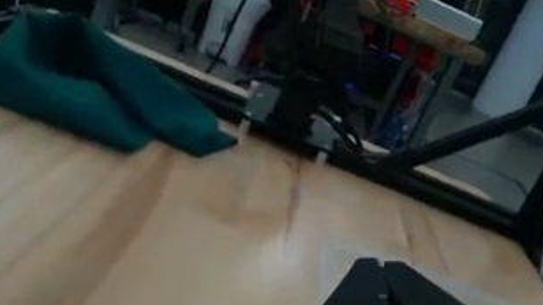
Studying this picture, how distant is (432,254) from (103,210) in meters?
0.356

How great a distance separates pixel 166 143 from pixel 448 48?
2205 mm

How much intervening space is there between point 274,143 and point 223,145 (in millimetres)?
111

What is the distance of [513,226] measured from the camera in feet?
2.574

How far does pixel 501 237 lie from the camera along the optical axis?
78.4 cm

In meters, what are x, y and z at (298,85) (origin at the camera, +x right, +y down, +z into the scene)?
(0.037, -0.087, 0.756)

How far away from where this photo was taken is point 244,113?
0.766m

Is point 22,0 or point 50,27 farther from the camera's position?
point 22,0

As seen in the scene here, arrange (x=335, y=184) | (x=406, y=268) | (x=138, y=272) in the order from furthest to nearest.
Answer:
(x=335, y=184) → (x=138, y=272) → (x=406, y=268)

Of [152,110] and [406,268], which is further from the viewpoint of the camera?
[152,110]

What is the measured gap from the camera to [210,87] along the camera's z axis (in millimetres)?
829

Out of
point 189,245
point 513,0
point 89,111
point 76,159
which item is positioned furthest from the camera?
point 513,0

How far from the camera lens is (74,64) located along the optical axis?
0.642m

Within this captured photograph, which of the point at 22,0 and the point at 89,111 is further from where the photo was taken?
the point at 22,0

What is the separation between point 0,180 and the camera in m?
0.438

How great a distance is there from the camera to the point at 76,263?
1.248 feet

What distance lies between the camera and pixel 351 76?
763 mm

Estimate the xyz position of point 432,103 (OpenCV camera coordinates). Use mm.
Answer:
(818, -249, 2843)

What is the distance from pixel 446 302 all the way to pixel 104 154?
0.493m

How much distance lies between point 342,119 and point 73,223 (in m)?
0.446

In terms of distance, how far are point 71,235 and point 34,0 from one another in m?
2.670

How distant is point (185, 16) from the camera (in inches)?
201.91

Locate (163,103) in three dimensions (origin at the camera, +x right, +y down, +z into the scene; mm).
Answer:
(-117, -53, 651)
